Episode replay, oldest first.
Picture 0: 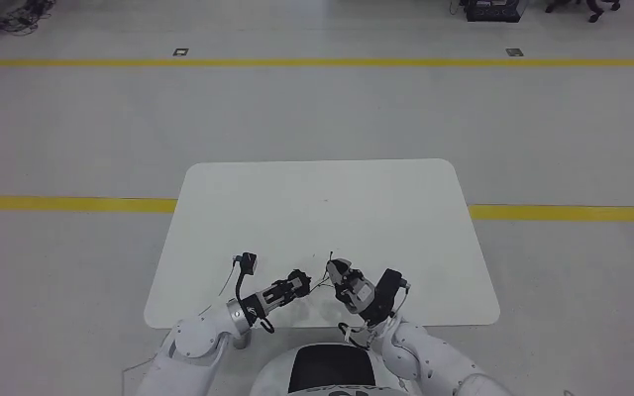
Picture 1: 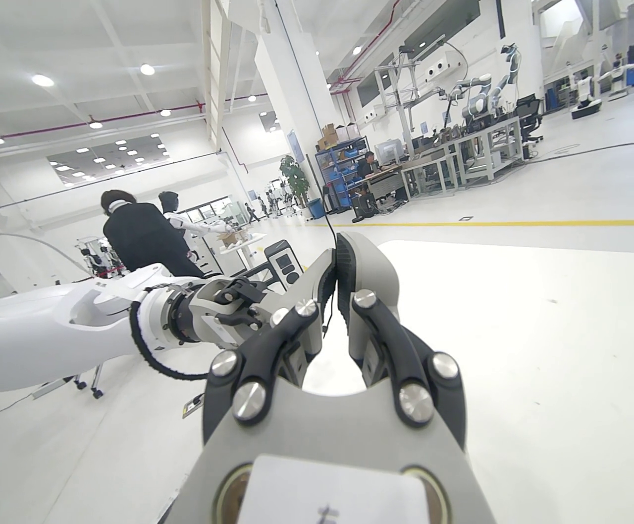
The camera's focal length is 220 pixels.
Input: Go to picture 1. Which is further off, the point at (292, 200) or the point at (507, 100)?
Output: point at (292, 200)
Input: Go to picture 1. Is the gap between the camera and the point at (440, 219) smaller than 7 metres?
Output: yes
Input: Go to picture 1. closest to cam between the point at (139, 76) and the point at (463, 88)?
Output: point at (463, 88)
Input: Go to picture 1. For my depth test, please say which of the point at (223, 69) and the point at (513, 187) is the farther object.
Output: point at (223, 69)
